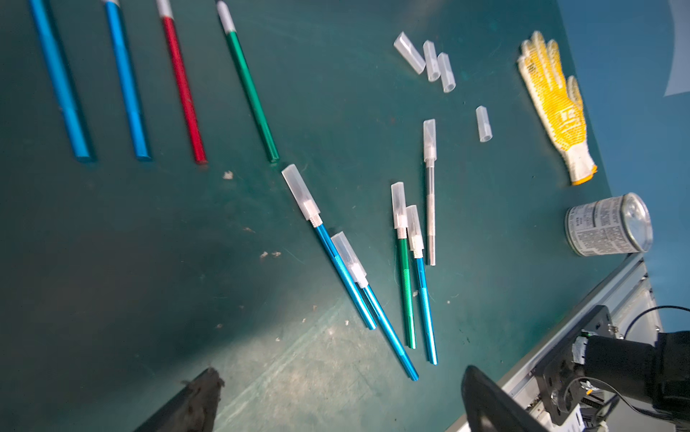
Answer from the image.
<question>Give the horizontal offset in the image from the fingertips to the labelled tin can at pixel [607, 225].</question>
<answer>Right: 35 centimetres</answer>
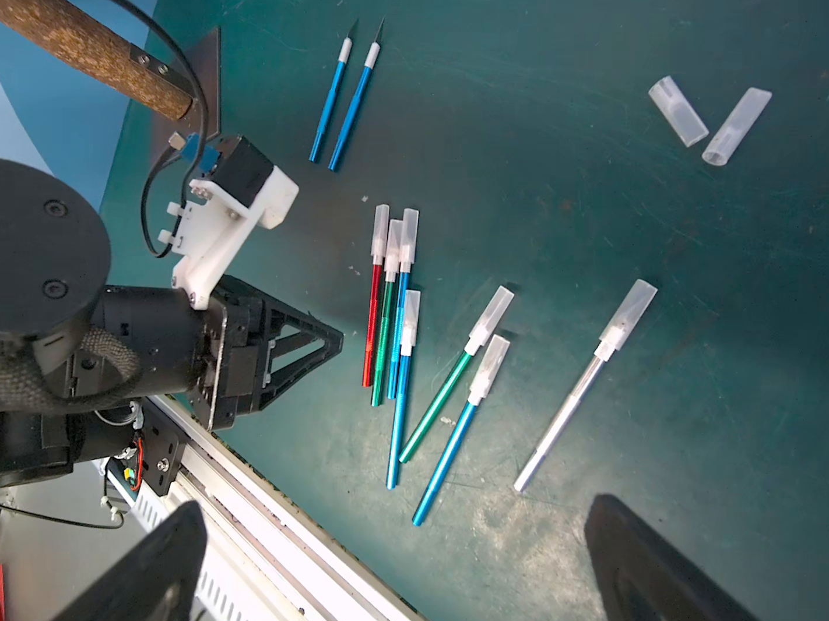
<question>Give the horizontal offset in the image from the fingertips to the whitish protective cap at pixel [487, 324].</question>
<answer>Right: 7 centimetres</answer>
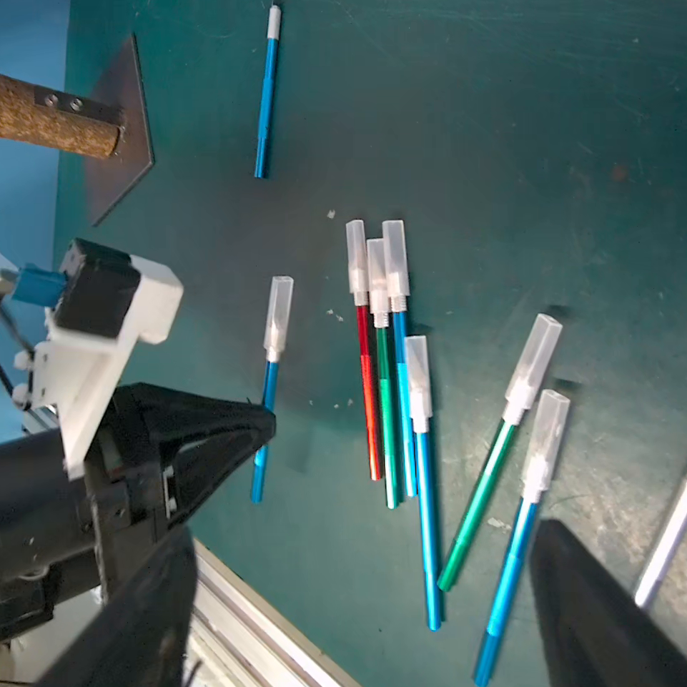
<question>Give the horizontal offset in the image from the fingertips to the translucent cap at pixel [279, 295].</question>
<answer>Left: 5 centimetres</answer>
